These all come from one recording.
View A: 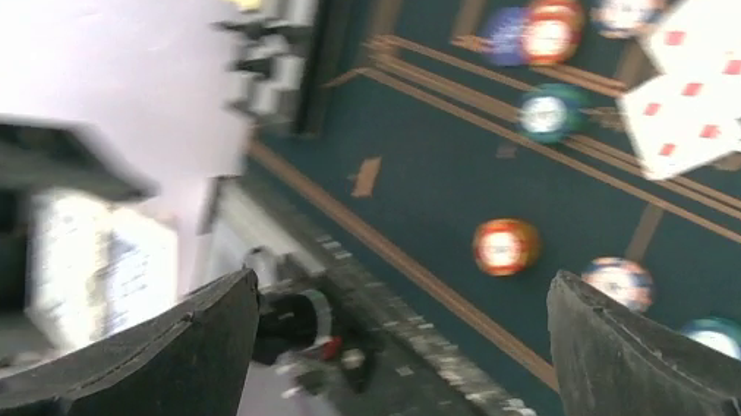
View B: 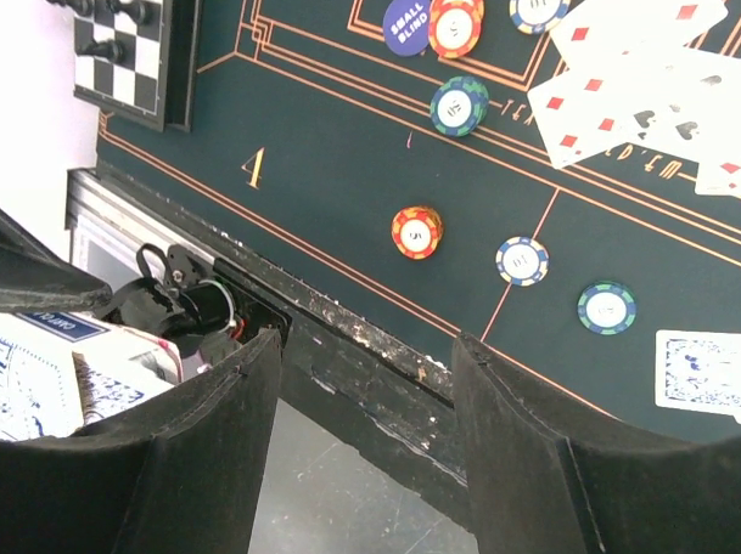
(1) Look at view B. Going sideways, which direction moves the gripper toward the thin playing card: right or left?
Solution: Right.
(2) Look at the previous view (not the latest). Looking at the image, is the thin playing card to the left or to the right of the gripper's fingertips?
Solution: Right.
